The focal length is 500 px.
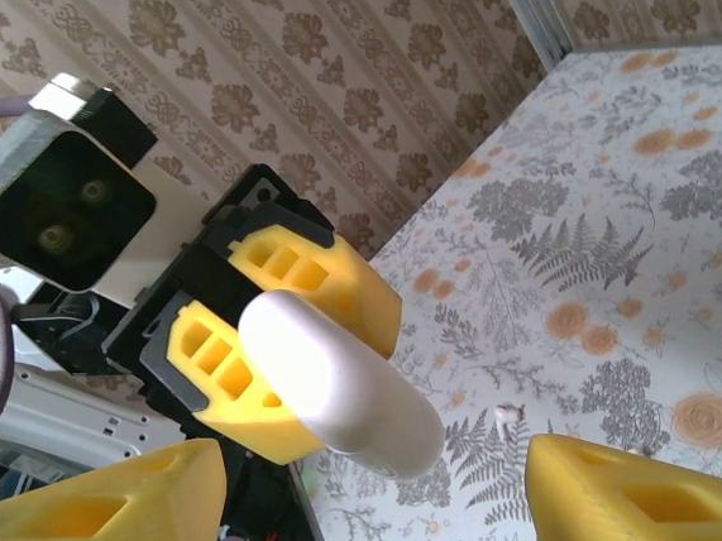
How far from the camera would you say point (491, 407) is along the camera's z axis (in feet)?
1.51

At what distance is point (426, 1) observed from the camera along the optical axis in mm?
746

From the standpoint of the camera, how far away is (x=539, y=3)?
78.3 centimetres

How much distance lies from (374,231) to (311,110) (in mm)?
225

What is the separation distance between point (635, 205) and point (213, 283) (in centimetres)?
46.9

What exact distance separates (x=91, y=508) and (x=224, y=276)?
116 millimetres

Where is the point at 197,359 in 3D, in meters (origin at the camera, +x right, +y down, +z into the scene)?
(-0.049, 0.027, 0.149)

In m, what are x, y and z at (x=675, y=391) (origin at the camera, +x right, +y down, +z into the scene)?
(0.236, 0.091, 0.362)

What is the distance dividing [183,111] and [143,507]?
695 mm

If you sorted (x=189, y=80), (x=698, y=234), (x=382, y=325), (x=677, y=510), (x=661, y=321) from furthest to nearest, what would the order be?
(x=189, y=80)
(x=698, y=234)
(x=661, y=321)
(x=382, y=325)
(x=677, y=510)

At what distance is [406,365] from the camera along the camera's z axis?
570 mm

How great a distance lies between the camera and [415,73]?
0.78 m

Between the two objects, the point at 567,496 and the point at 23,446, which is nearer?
the point at 567,496

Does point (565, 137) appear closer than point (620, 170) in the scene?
No

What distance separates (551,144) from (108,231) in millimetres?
624

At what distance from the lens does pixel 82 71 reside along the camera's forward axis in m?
0.62

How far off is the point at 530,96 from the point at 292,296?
76.6 cm

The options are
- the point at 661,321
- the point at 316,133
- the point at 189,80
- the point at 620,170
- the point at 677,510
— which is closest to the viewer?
the point at 677,510

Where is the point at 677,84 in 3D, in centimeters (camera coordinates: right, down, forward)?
(37.3, -22.0, 57.1)

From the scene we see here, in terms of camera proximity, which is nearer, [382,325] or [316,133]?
[382,325]

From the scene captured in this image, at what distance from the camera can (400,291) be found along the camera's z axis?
674 mm

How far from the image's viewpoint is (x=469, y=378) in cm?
49.9

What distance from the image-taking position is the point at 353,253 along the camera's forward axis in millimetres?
152
